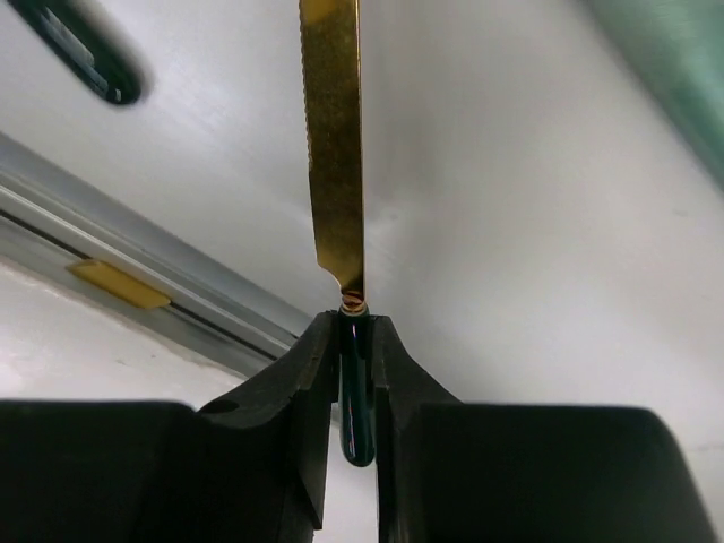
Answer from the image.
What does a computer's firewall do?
Filters network traffic
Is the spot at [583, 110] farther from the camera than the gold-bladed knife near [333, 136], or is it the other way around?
The spot at [583, 110]
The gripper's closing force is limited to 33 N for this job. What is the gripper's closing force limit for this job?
33 N
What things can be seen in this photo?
A gold-bladed knife with a dark green handle between black gripper fingers, another dark green rounded piece, a blurry green object, a small yellow piece and a pale surface with a grey edge.
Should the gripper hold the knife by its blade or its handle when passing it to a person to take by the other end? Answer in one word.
Blade
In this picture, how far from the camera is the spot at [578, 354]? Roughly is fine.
~22cm
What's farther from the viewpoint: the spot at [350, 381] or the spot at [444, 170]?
The spot at [444, 170]
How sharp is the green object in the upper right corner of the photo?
Blurry and out of focus
